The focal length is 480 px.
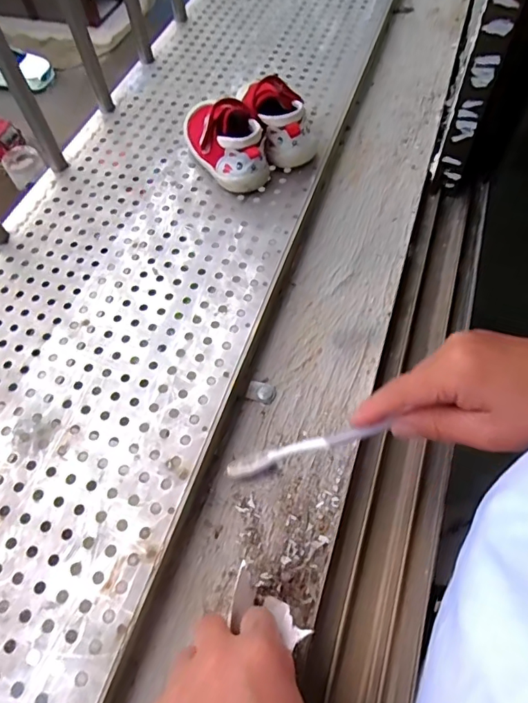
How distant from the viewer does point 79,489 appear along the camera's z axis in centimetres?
35.5

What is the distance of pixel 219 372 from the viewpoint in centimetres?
39.3

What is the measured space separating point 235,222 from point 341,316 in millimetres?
145

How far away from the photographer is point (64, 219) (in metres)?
0.51

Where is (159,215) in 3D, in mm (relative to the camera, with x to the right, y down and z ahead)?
(-108, -142, 499)

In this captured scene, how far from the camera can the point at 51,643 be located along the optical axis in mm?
306

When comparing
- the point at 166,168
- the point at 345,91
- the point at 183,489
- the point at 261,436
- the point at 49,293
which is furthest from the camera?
the point at 345,91

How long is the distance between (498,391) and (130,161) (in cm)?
47.1

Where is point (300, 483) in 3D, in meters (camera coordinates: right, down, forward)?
(0.028, 0.102, 0.370)

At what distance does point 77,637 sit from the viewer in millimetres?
306

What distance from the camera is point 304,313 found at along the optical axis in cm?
44.7

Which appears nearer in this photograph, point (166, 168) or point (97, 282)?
point (97, 282)

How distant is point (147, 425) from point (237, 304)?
0.431 ft

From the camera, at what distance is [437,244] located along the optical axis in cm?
47.4

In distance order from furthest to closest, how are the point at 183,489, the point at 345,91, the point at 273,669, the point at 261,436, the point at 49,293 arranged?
the point at 345,91 → the point at 49,293 → the point at 261,436 → the point at 183,489 → the point at 273,669

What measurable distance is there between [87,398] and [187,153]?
31.1cm

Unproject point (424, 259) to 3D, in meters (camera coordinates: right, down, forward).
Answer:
(0.153, -0.088, 0.456)

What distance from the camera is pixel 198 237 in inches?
18.80

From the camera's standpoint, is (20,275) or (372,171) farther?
(372,171)

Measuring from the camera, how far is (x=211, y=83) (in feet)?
2.06

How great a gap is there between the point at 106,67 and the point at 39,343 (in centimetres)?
44.8

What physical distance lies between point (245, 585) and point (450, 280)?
0.32 meters

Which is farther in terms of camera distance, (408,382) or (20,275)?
(20,275)
